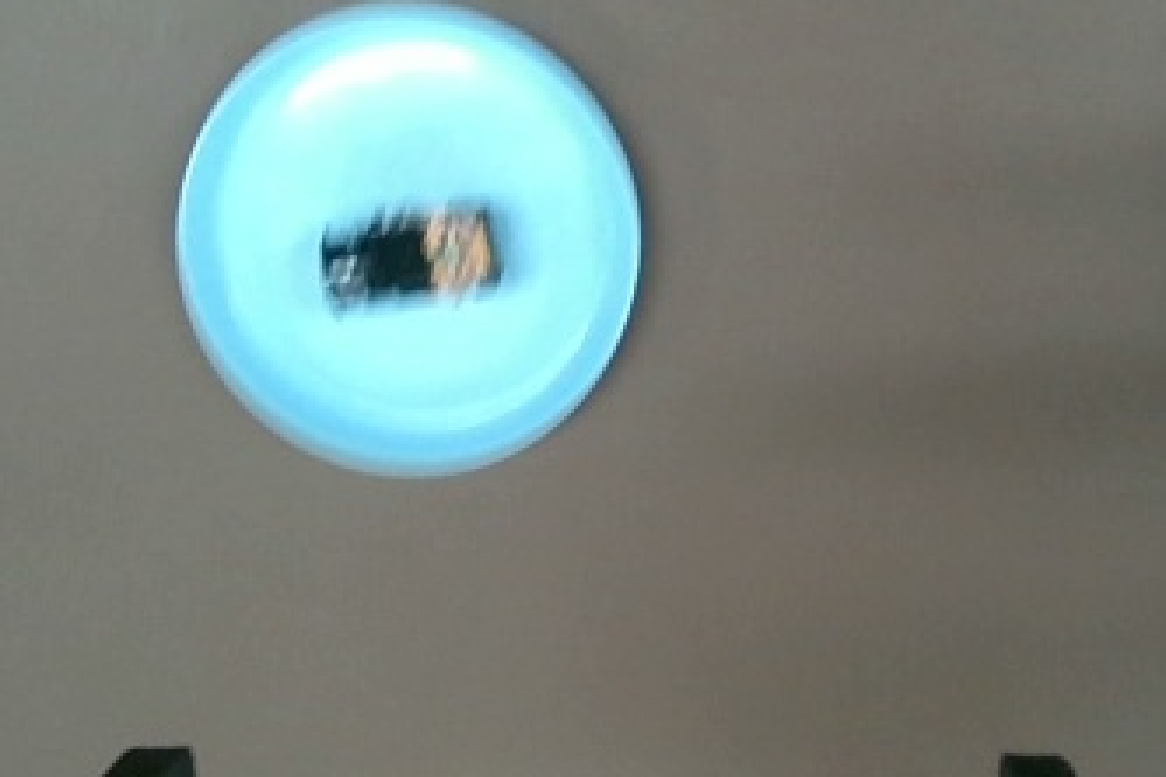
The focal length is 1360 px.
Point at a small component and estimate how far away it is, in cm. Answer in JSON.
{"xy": [418, 250], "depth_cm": 54.9}
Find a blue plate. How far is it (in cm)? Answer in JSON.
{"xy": [386, 110], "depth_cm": 54.1}
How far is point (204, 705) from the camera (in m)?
0.60
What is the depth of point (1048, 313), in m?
0.56
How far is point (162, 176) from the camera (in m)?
0.56
